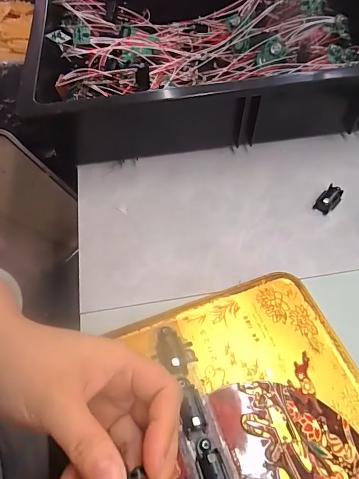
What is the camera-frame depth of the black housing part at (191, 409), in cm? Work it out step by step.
Opposite edges: (180, 379), (191, 437)
Actual size parallel to the image plane ≈ 4.0 cm
Size in the image = sqrt((191 - 180)^2 + (437 - 379)^2) = 59 px
Focal length ≈ 370 px
Depth = focal length * actual size / size in the image = 370 * 4.0 / 59 = 25.1 cm
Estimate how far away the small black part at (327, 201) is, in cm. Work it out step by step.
Opposite edges: (339, 187), (319, 211)
Actual size parallel to the image plane ≈ 3.2 cm
Size in the image = sqrt((339 - 319)^2 + (211 - 187)^2) = 31 px
Depth = focal length * actual size / size in the image = 370 * 3.2 / 31 = 38.2 cm
